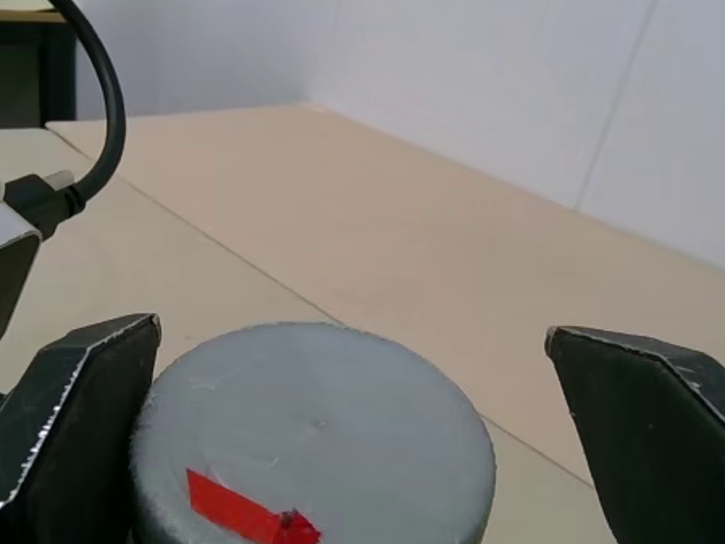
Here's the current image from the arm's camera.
1. Looking at this photo, what's the depth of the lid at pixel <312, 452>?
(a) 7.4 inches (b) 4.8 inches (c) 3.1 inches
(c) 3.1 inches
2. Give me the depth of point <76, 417>.
(a) 1.8 inches (b) 2.5 inches
(b) 2.5 inches
3. Which sits further from the lens, point <593, 199> or point <622, 520>?
(a) point <622, 520> (b) point <593, 199>
(b) point <593, 199>
4. Camera distance of point <422, 527>?
(a) 1.2 inches (b) 1.9 inches (c) 2.9 inches
(c) 2.9 inches
5. How far does point <176, 501> lie from the point of view of this shot?
(a) 2.8 inches (b) 1.5 inches
(a) 2.8 inches
6. Let me know the depth of point <643, 49>.
(a) 15.3 inches (b) 24.7 inches (c) 9.5 inches (d) 39.8 inches
(b) 24.7 inches
7. Camera-to-point <230, 297> range?
(a) 30.2 inches (b) 15.5 inches
(b) 15.5 inches
